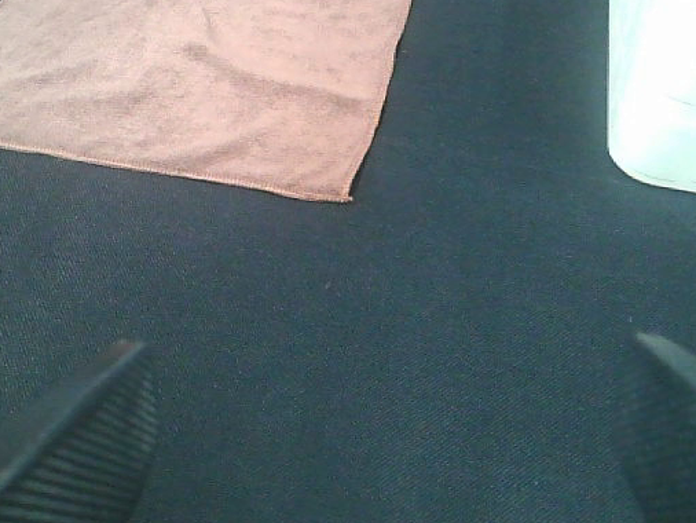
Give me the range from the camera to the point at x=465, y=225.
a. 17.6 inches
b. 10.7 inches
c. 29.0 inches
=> a
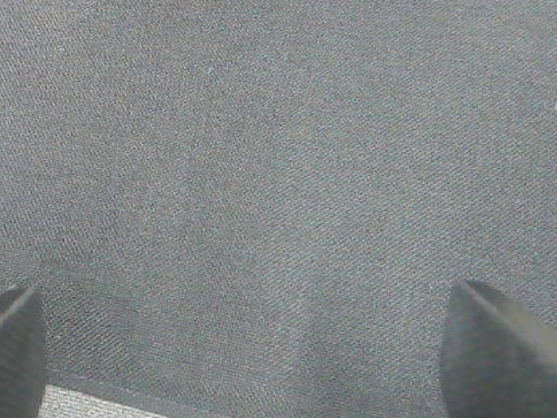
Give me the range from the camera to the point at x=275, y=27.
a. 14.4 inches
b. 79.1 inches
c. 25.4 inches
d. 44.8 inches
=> a
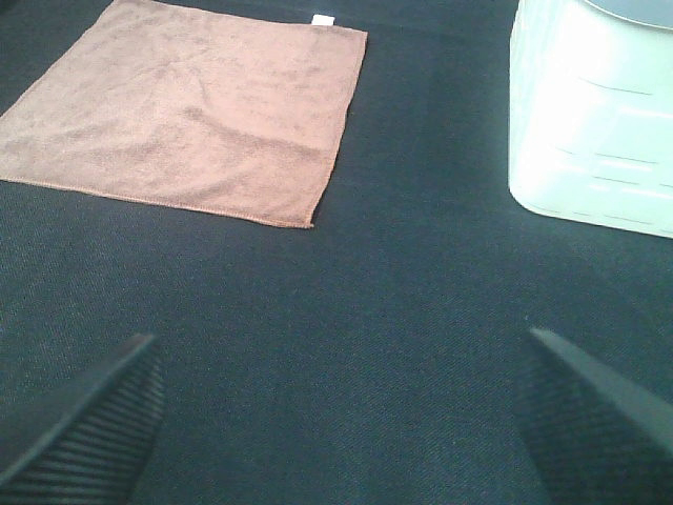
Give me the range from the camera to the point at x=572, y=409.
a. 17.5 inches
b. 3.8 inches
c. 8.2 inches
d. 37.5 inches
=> b
